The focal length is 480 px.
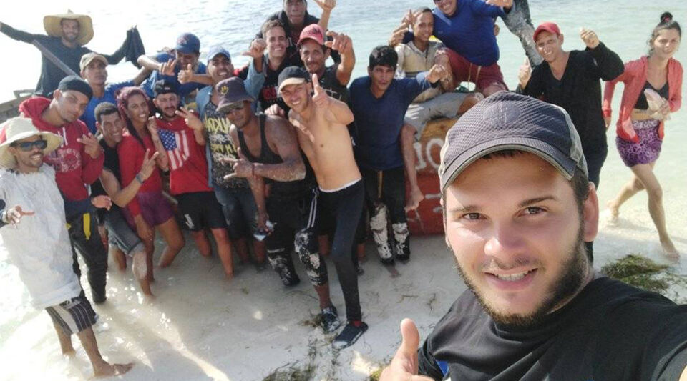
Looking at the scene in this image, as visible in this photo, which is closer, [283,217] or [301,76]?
[301,76]

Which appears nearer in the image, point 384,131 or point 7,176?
point 7,176

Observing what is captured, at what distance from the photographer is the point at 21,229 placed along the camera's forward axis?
3635 mm

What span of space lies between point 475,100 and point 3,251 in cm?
619

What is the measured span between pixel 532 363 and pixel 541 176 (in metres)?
0.49

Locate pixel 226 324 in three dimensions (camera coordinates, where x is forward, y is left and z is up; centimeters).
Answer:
(458, 112, -129)

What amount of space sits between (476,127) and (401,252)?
3.82m

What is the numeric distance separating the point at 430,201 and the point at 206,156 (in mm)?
2389

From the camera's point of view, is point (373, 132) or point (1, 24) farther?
point (1, 24)

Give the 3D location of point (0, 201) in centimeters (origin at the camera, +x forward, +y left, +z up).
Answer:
(350, 251, -8)

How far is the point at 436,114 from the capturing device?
16.2 ft

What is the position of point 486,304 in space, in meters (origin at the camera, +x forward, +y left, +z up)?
(1.28, -0.38, -0.31)

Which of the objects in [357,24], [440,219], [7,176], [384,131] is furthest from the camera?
[357,24]

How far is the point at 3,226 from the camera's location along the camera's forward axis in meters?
3.53

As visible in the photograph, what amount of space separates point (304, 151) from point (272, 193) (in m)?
0.50

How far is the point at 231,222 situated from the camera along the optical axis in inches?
191

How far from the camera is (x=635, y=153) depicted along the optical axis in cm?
447

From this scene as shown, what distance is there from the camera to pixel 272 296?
191 inches

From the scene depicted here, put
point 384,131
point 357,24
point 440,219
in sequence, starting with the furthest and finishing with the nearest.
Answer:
point 357,24, point 440,219, point 384,131

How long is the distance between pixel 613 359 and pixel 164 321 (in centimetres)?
442

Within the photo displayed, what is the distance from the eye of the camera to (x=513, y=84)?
10945 millimetres

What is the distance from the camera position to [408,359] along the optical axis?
159 cm

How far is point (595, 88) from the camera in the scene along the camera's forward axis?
4.02m
